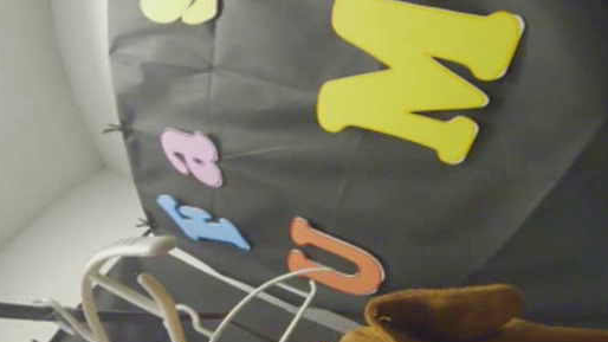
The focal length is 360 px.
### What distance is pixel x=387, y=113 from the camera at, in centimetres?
55.9 centimetres

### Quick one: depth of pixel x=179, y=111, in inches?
30.5 inches

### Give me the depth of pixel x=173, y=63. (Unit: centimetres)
68.6 centimetres

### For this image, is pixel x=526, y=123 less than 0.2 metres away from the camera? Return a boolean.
false

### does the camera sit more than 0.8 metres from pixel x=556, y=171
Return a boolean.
false

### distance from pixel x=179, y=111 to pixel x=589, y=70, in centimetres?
78.2 centimetres

